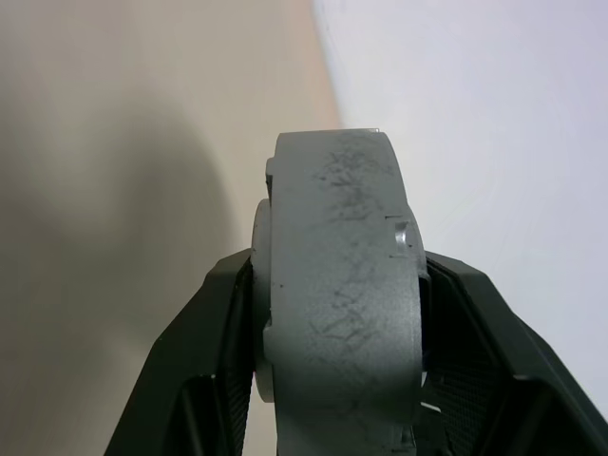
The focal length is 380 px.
* **depth to the housing at column 336, row 286 (inches):** 2.8
* **lens-to-point column 387, row 242 distance (inches):** 2.9
* **point column 436, row 265 distance from lens (inches):** 3.3
* **proximity winner point column 317, row 204 vs point column 215, row 155:** point column 317, row 204
* **sensor-to-point column 286, row 427 distance (inches):** 2.9
* **point column 389, row 255 range from camera (inches):** 2.9
* **point column 384, row 194 depth (inches):** 3.2
* **est. distance point column 436, row 265 to point column 389, row 255 (inches):** 0.7
